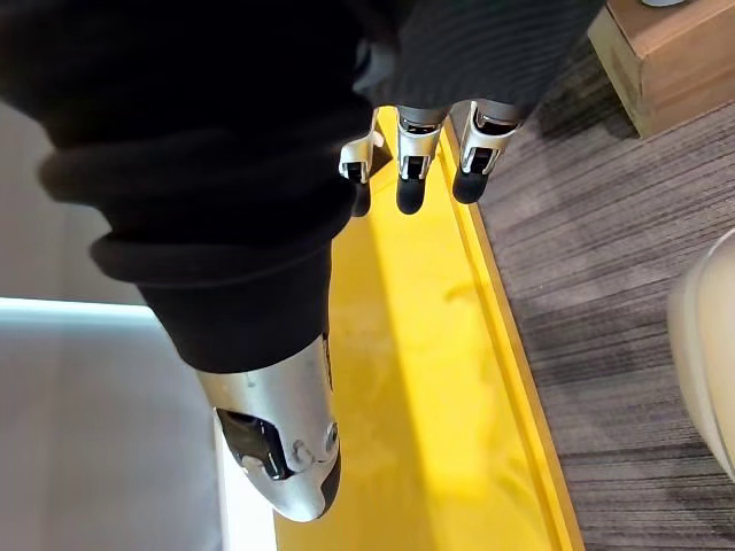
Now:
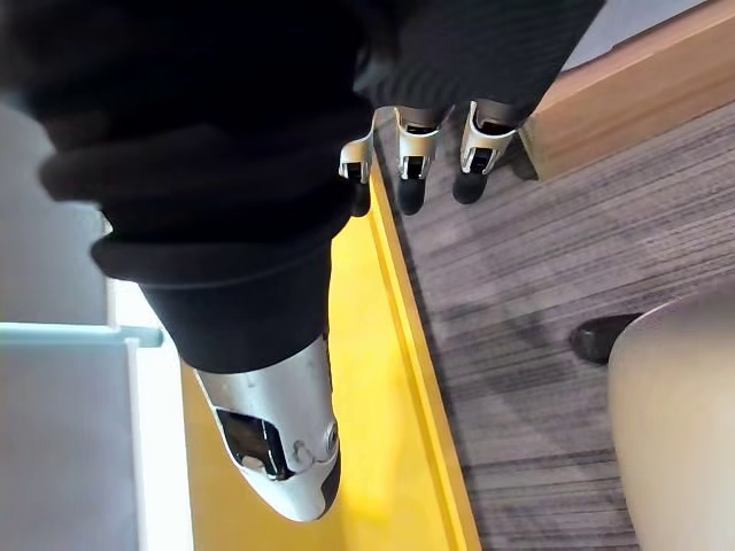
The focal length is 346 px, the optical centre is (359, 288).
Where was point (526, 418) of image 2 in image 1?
[627, 405]
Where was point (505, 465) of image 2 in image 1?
[601, 455]
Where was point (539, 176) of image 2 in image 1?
[639, 133]
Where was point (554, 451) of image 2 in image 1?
[659, 441]
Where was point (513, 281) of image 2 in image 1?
[610, 253]
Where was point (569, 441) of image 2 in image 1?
[679, 430]
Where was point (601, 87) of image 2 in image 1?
[720, 22]
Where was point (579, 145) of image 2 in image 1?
[692, 92]
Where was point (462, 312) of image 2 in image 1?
[547, 290]
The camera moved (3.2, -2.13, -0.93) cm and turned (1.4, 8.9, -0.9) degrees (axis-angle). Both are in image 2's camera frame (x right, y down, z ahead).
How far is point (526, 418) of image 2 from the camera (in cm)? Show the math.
Same point in image 1: (627, 405)
Lens distortion: small
With the camera's turn undone = (627, 405) rotated by (-1.4, -8.9, 0.9) degrees = (550, 406)
Parallax in x = 550 - 526 = 24 px
Pixels from centre = 550 - 359 = 191 px
Depth = (focal length * move right - pixels from centre * move ahead) / parallax = (346 * 3.2 - 191 * (-0.93)) / 24 = (1107.2 - (-177.63)) / 24 = 1284.83 / 24 = 53.5 cm
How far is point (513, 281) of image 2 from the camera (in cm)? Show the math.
Same point in image 1: (610, 253)
Lens distortion: small
With the camera's turn undone = (610, 253) rotated by (-1.4, -8.9, 0.9) degrees = (536, 268)
Parallax in x = 536 - 513 = 23 px
Pixels from centre = 536 - 359 = 177 px
Depth = (focal length * move right - pixels from centre * move ahead) / parallax = (346 * 3.2 - 177 * (-0.93)) / 23 = (1107.2 - (-164.61)) / 23 = 1271.81 / 23 = 55.3 cm
